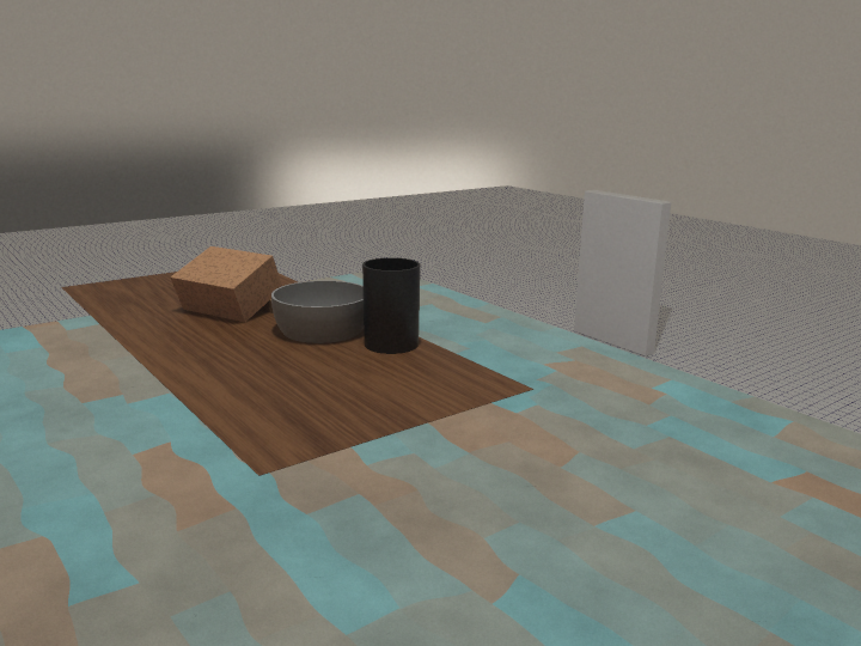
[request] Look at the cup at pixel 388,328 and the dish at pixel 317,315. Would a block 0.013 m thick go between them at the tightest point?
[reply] no
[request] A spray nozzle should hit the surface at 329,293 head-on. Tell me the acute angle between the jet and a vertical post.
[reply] about 84 degrees
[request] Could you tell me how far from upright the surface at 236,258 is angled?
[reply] about 70 degrees
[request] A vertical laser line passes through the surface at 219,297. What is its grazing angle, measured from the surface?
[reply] about 20 degrees
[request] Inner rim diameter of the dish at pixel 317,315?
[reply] about 0.100 m
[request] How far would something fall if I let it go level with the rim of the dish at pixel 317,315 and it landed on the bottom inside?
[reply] about 0.038 m
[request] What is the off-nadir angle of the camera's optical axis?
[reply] about 72 degrees
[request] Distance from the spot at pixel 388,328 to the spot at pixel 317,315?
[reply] about 0.074 m
